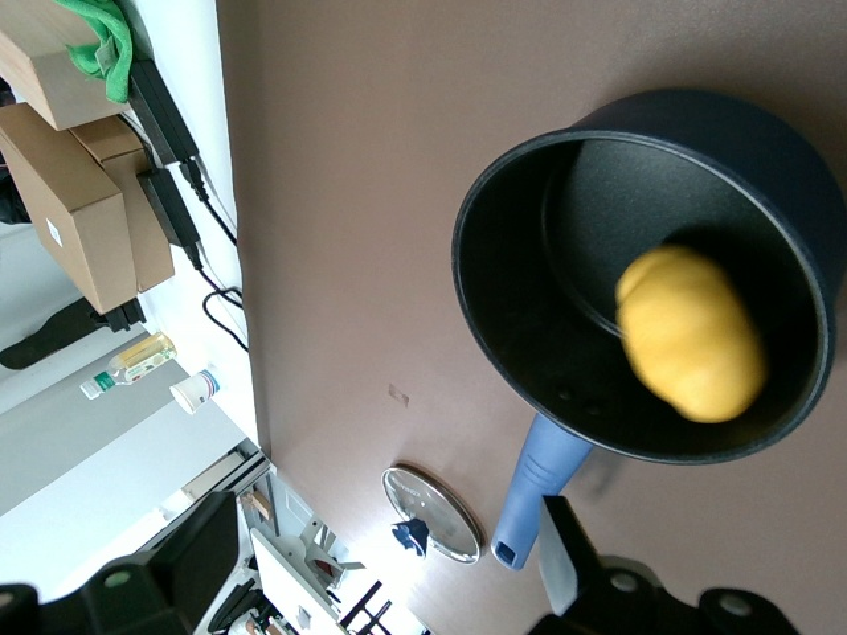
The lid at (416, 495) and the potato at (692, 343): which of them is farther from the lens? The lid
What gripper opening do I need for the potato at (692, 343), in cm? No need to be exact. 6 centimeters
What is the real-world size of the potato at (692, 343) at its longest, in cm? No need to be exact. 9 centimeters
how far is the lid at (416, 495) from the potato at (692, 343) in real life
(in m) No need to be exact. 0.53 meters
